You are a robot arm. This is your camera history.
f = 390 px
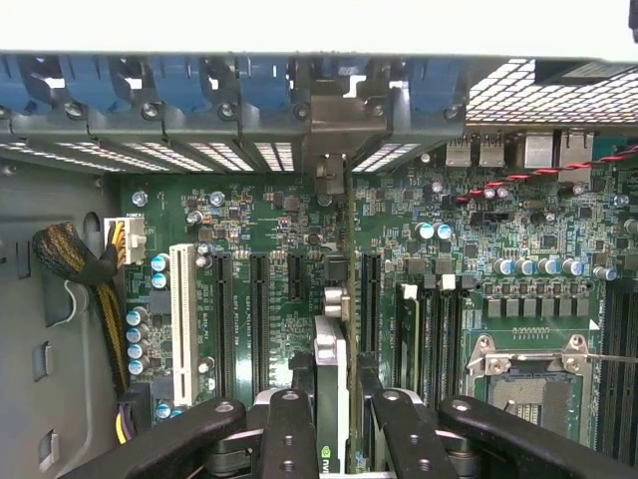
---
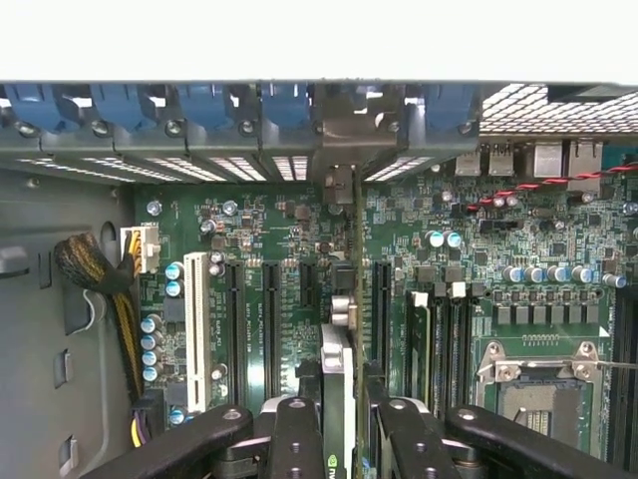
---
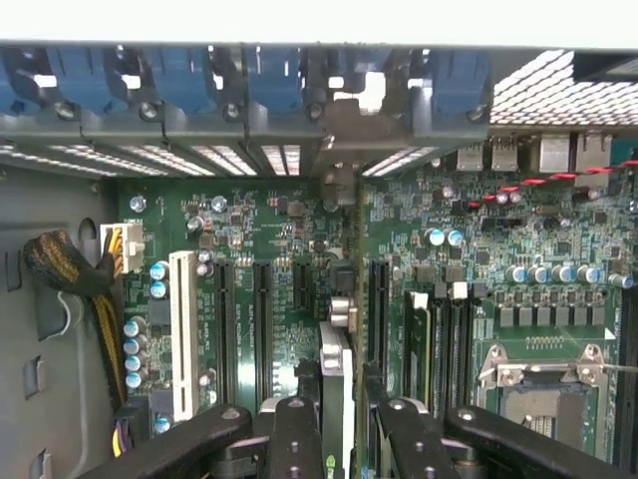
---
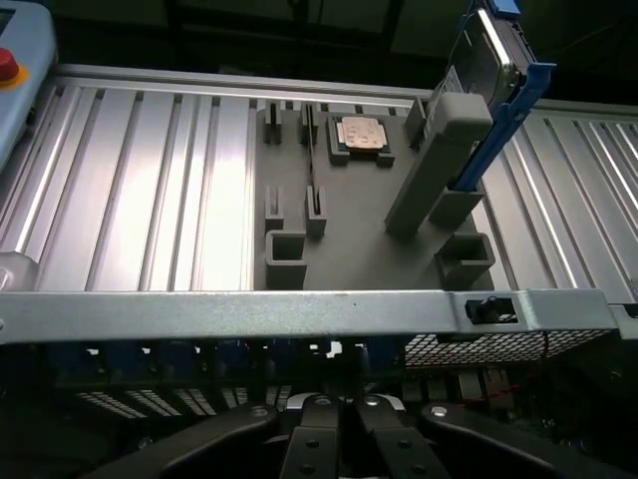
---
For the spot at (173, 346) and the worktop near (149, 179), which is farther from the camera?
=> The worktop near (149, 179), by depth.
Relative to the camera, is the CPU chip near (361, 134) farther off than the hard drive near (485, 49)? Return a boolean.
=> true
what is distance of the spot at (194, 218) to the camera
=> It's roughly 0.357m from the lens.
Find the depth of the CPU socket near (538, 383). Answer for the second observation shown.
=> 0.229m, roughly.
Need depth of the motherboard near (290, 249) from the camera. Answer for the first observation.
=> It's roughly 0.219m from the lens.
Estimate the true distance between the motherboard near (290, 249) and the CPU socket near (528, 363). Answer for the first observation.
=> They're about 0.153m apart.
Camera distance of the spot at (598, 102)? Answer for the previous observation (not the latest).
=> 0.138m.
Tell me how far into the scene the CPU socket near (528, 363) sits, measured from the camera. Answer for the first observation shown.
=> About 0.227m.
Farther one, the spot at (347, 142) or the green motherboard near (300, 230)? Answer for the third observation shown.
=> It's the green motherboard near (300, 230).
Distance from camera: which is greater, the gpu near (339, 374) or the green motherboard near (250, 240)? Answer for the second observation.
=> Farther: the green motherboard
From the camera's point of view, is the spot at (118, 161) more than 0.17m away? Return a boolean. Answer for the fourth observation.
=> true
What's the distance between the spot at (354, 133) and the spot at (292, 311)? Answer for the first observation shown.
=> Roughly 0.133m.
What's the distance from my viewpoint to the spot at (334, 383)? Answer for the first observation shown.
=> The camera is 0.138m from the spot at (334, 383).
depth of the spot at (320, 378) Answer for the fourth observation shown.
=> Roughly 0.171m.
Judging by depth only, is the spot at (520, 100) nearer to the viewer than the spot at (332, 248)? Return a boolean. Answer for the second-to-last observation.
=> true
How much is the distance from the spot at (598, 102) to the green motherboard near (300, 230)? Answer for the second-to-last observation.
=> ~0.137m
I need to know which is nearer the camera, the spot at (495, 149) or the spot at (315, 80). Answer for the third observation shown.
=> Pretty sure it's the spot at (315, 80).
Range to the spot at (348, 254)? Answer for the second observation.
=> Somewhere near 0.222m.
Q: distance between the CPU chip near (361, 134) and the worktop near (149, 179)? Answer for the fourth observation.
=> It comes to 0.214m.
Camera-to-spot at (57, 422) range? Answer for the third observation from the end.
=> Depth: 0.161m.
